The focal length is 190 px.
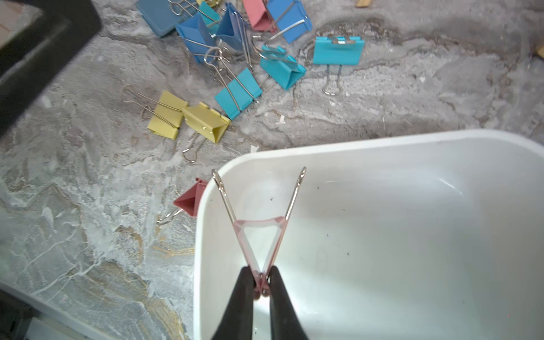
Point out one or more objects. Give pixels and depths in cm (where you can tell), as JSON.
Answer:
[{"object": "pink binder clip", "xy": [258, 236], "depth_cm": 19.9}, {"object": "storage box", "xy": [369, 144]}]

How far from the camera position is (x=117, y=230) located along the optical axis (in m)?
0.24

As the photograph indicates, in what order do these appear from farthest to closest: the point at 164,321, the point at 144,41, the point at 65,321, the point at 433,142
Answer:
the point at 144,41
the point at 65,321
the point at 164,321
the point at 433,142

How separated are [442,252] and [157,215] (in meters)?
0.30

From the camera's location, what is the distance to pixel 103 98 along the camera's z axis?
0.30 meters

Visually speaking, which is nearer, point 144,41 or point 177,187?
point 177,187

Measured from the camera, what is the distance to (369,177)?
19.3 centimetres

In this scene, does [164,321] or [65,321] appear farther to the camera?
[65,321]

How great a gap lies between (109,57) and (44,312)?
0.35 metres

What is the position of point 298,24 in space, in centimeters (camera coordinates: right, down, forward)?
(4.6, -16.2, 23.1)

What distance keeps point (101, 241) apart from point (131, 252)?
0.05 meters

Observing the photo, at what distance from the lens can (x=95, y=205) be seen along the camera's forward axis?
0.846 feet

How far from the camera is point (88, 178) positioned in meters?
0.27

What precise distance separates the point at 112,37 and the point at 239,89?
0.918 ft

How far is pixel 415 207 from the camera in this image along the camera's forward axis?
0.593 ft

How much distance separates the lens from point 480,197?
16.0 centimetres

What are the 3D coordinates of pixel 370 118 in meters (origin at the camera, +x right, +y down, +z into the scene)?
(0.121, -0.051, 0.211)

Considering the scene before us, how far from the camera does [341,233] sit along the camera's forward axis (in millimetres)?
188
